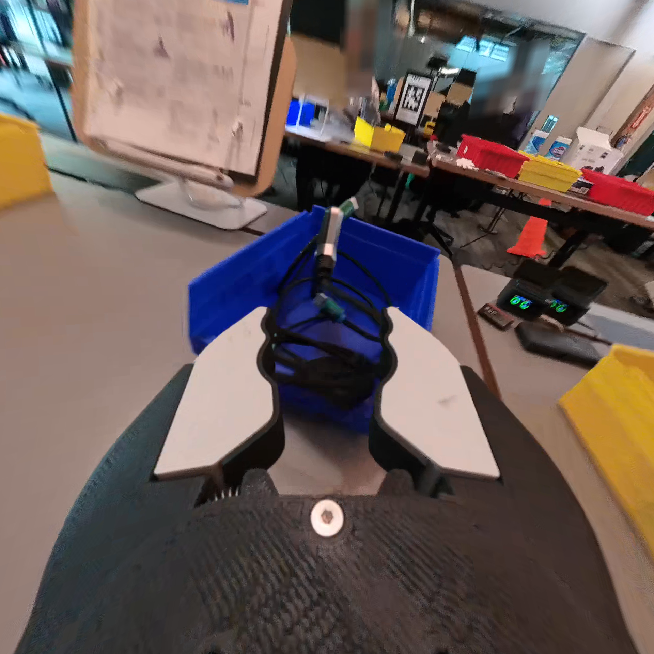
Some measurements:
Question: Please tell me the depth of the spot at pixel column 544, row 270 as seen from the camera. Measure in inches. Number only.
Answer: 20.5

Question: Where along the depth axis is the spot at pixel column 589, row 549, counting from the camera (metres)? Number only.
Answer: 0.050

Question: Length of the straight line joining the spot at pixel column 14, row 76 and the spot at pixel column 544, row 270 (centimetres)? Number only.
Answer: 652.6

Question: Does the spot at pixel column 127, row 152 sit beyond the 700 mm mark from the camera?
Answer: No

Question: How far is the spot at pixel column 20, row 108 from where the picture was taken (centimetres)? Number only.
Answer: 283.8

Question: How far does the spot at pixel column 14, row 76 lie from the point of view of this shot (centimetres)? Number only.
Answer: 371.6

